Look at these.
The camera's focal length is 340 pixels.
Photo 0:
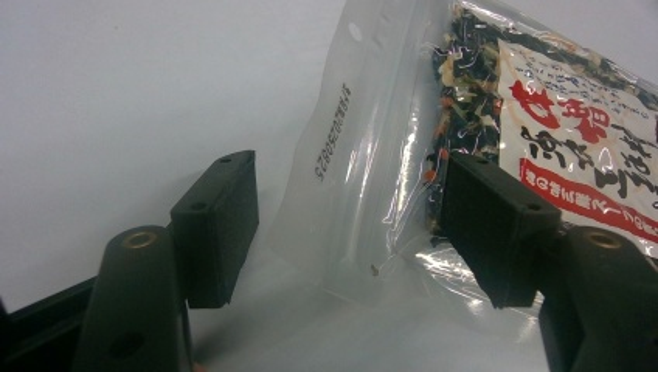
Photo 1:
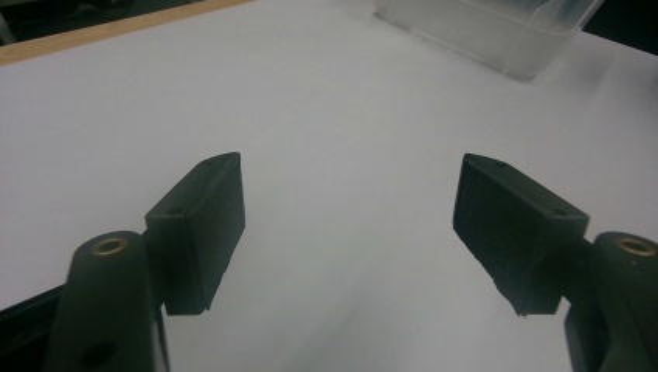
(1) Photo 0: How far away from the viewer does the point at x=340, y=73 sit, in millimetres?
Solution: 137
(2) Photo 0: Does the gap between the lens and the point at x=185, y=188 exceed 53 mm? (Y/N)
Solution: Y.
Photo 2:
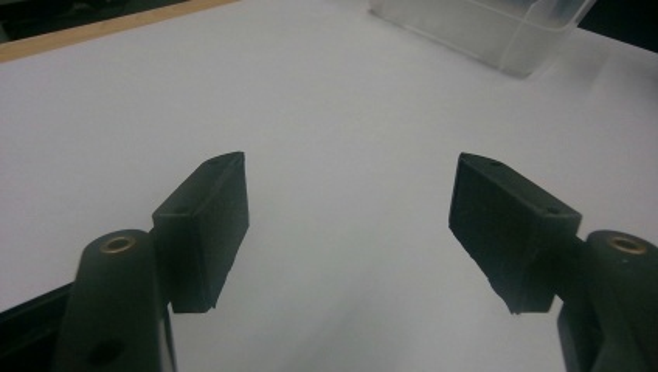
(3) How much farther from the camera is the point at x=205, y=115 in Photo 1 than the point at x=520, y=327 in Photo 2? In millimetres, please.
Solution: 86
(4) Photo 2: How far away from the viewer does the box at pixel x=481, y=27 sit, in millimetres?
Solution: 347
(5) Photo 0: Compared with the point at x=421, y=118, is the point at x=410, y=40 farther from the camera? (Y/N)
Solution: Y.
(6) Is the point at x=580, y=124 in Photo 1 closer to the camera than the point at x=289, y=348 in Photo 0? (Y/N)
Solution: N.
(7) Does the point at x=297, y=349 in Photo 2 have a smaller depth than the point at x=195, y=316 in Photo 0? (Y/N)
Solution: N.
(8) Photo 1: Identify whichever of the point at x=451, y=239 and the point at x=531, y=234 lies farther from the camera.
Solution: point at x=451, y=239
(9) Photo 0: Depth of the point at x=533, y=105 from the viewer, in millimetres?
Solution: 138
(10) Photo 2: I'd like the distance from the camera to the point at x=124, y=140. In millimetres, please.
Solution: 223
